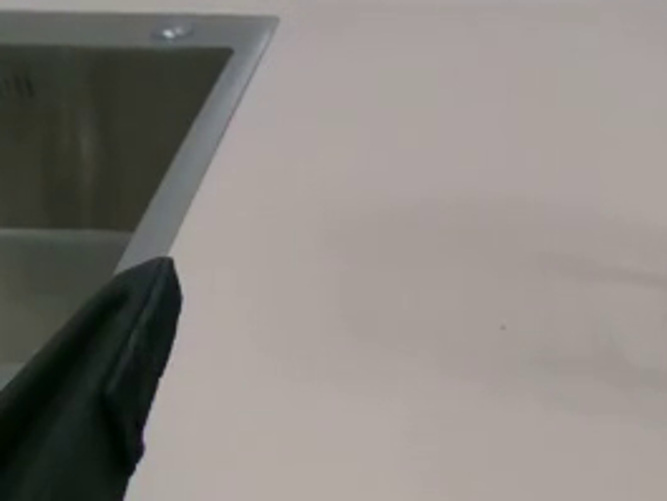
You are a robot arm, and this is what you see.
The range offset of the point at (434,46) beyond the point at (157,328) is 515 mm.
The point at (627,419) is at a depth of 329 mm.
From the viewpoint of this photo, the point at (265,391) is 357 mm away.
